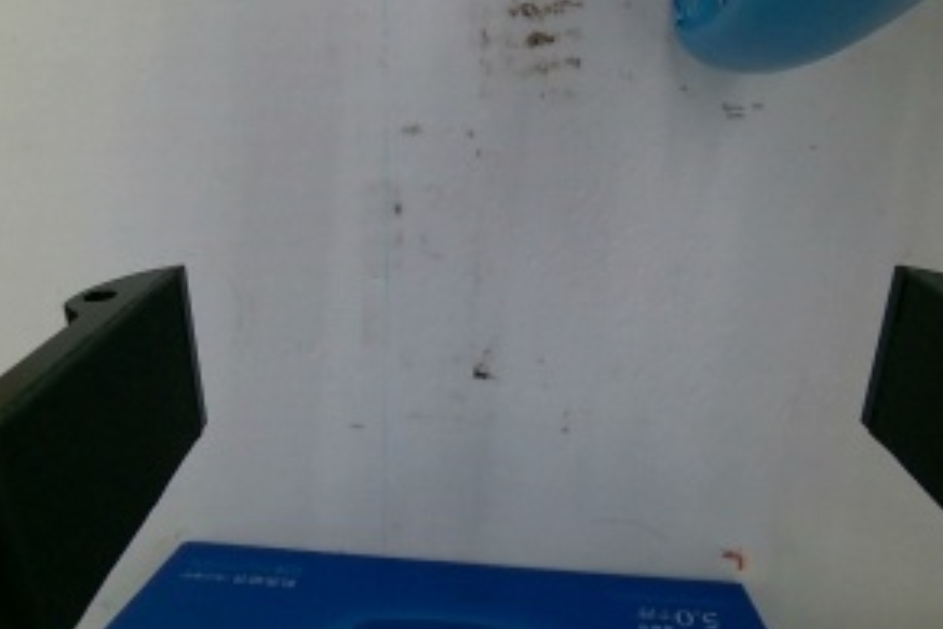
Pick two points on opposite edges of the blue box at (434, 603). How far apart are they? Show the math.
Real span ≈ 24.4 cm
Edge pixels: (134, 603), (750, 603)
Span in pixels = 750 − 134 = 616 px
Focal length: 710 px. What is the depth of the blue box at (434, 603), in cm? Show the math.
Depth = focal length × real span ÷ span in pixels = 710 × 24.4 ÷ 616 = 28.1 cm
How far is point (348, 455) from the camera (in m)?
0.302
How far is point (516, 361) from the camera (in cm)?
29.2
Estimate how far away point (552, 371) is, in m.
0.292
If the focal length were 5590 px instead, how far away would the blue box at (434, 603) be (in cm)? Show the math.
Depth = focal length × real span ÷ span in pixels = 5590 × 24.4 ÷ 616 = 221.4 cm
